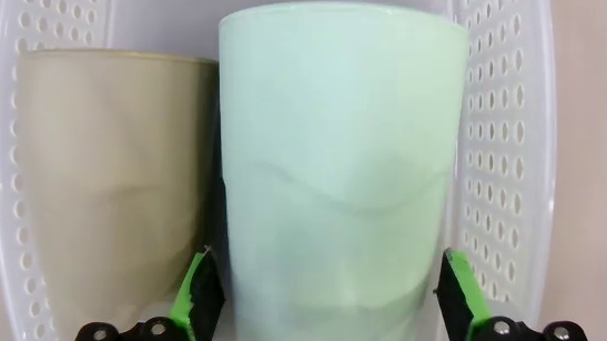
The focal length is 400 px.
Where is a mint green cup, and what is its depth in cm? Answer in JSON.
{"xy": [342, 91], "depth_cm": 9.8}
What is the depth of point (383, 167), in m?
0.10
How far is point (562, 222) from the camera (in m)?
0.18
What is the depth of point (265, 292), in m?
0.12
